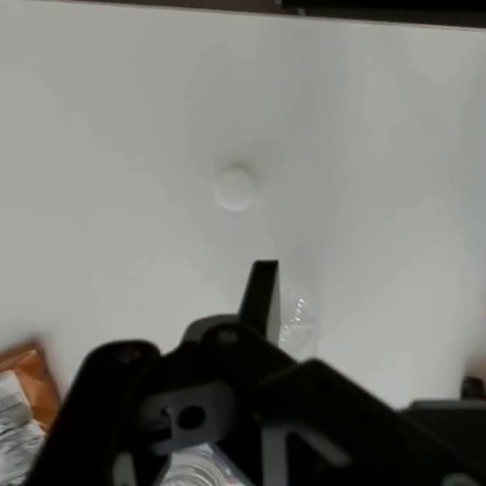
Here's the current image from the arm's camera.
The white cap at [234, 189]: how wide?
1.2in

